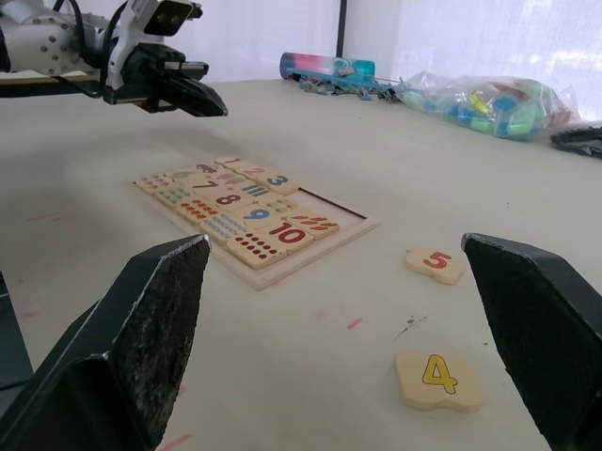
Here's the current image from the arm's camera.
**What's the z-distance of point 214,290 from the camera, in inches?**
8 inches

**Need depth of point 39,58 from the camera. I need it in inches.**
14 inches

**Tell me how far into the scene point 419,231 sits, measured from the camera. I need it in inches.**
11 inches

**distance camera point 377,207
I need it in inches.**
13 inches

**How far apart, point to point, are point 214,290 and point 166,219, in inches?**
4 inches

